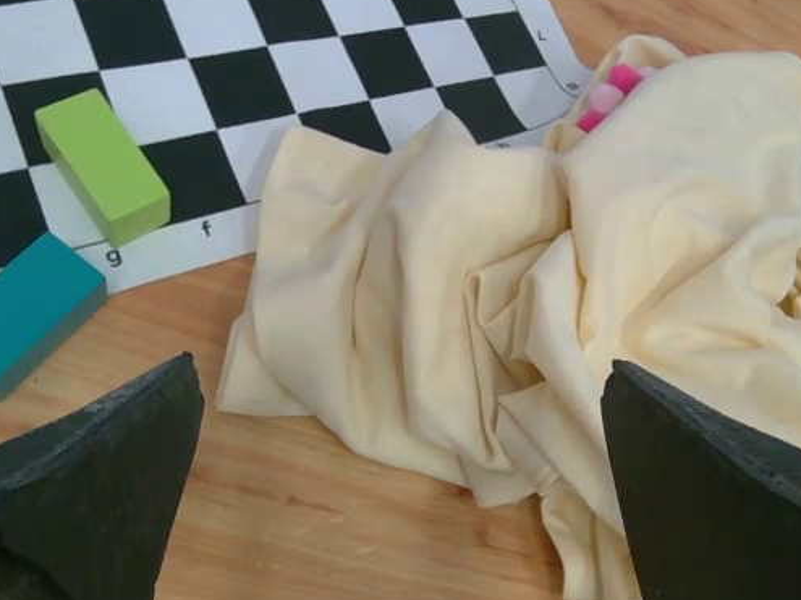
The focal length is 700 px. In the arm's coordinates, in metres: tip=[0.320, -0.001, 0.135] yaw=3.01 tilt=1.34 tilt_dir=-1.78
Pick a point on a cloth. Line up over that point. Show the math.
Cloth: pixel (669, 245)
Spot straight below the gripper: (290, 475)
Offset right in the image ≈ 0.121 m
Offset up in the image ≈ 0.080 m
Image right, in the arm's axes = (cos(yaw), sin(yaw)) = (cos(3.01), sin(3.01)) = (-0.991, 0.131)
Image up, in the arm's axes = (-sin(yaw), cos(yaw)) = (-0.131, -0.991)
Move = offset right × image right + offset up × image up = 0.121 × (-0.991, 0.131) + 0.080 × (-0.131, -0.991) = (-0.130, -0.063) m
New position = tip + move = (0.320, -0.001) + (-0.130, -0.063) = (0.190, -0.064) m
Length of the move = √((-0.130)² + (-0.063)²) = 0.144 m
Lined up before moving (within 0.02 m)? 0.144 ≥ 0.02, so no
